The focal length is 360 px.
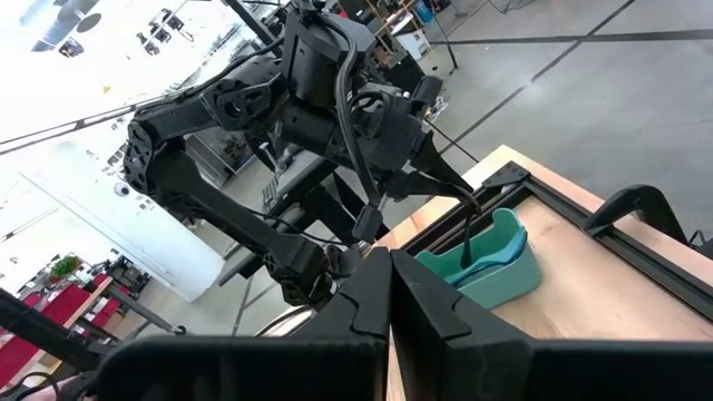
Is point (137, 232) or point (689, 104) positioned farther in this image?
point (137, 232)

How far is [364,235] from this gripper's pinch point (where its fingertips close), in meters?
0.245

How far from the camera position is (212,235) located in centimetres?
452.7

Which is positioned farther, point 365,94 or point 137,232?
point 137,232

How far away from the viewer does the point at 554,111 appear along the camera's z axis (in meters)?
2.296

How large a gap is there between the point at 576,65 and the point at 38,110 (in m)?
4.603

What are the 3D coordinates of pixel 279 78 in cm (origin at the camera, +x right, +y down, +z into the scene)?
(-7.2, -11.5, 33.7)

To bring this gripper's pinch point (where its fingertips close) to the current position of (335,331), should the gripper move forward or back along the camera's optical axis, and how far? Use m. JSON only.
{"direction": "back", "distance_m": 0.051}

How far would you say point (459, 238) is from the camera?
0.564 m

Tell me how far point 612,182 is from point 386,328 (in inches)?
75.04

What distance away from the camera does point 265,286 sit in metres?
3.240

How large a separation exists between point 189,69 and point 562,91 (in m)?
3.786

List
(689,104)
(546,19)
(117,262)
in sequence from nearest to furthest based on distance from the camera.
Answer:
(689,104)
(546,19)
(117,262)

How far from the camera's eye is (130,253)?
362.1 cm

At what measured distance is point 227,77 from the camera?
36.1 centimetres

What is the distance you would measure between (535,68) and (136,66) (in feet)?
12.880

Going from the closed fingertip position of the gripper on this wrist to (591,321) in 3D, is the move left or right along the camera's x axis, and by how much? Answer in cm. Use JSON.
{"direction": "right", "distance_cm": 21.9}

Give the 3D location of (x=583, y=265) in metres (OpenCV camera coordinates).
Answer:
(0.252, 0.071, 0.399)

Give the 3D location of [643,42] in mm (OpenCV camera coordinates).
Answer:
(1742, -960, 2174)

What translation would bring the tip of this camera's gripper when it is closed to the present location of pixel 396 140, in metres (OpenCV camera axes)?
(0.025, -0.072, 0.210)

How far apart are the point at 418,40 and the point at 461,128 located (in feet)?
6.729

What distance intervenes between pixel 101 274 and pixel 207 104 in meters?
3.897

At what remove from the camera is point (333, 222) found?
1108 millimetres

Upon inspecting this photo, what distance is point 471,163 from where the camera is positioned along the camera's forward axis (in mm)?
2504

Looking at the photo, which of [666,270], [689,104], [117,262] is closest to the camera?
[666,270]

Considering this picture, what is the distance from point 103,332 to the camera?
3.529 m
